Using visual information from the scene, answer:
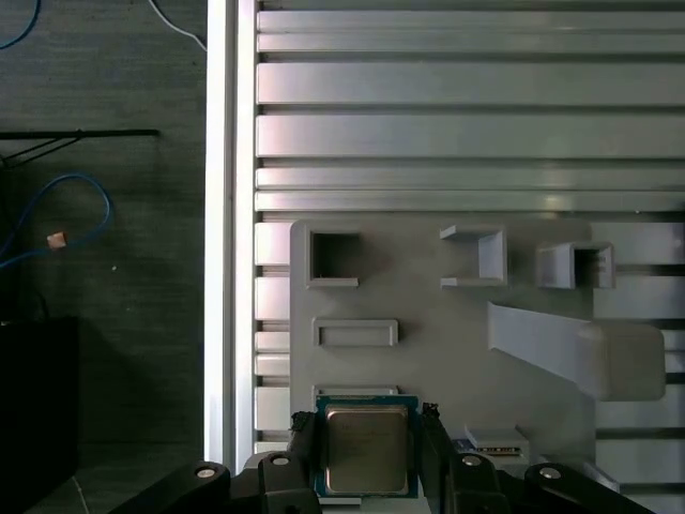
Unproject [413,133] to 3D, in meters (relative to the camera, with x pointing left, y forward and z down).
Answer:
(-0.052, 0.312, -0.095)

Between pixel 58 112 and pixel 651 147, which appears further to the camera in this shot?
pixel 58 112

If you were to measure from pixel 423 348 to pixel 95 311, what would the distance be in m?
1.126

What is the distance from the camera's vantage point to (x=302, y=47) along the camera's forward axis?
31.4 cm

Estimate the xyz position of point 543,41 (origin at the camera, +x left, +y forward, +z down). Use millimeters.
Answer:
(-150, 314, -166)

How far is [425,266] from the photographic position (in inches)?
11.92

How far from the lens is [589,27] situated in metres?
0.315

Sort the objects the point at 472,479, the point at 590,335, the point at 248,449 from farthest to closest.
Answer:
1. the point at 248,449
2. the point at 590,335
3. the point at 472,479

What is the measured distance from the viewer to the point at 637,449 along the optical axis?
0.306 meters

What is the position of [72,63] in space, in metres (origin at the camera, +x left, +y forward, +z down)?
(0.769, 1.189, -0.564)

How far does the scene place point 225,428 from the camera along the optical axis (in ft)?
1.006

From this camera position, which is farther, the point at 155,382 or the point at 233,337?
the point at 155,382

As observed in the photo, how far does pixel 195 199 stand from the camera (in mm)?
1165

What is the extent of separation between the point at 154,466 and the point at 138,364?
0.279m

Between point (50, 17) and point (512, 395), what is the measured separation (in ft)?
5.007

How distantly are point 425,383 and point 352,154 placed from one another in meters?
0.174

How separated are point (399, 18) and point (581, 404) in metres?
0.313

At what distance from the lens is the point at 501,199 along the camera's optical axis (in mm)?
311

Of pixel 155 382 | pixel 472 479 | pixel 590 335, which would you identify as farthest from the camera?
pixel 155 382

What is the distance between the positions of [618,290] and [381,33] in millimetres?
259

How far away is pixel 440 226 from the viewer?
304 mm

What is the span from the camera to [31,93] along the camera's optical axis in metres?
1.186

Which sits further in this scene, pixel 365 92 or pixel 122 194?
pixel 122 194
